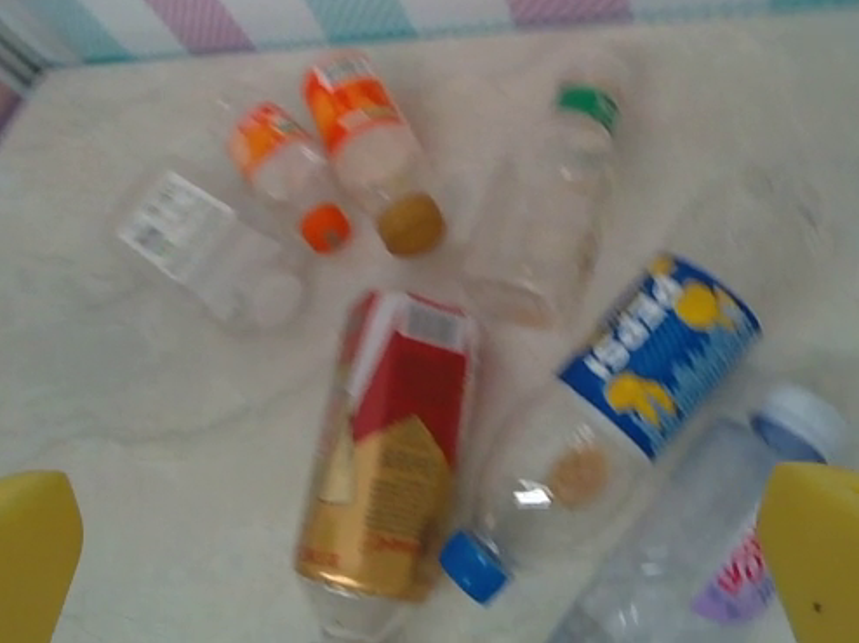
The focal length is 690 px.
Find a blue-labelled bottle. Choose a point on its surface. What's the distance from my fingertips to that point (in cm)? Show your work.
Where the fingertips would meet: at (416, 503), depth ~ 9.3 cm
Blue-labelled bottle: at (574, 447), depth ~ 29.6 cm
Ahead = object depth - fingertip depth = 29.6 - 9.3 = 20.3 cm
Right of the fingertips ~ 7.2 cm
Down from the fingertips ~ 5.3 cm
Distance = sqrt(ahead**2 + right**2 + down**2) = sqrt(20.3**2 + 7.2**2 + 5.3**2) = 22.2 cm
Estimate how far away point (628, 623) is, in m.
0.261
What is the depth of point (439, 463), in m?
0.319
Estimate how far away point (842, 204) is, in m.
0.347
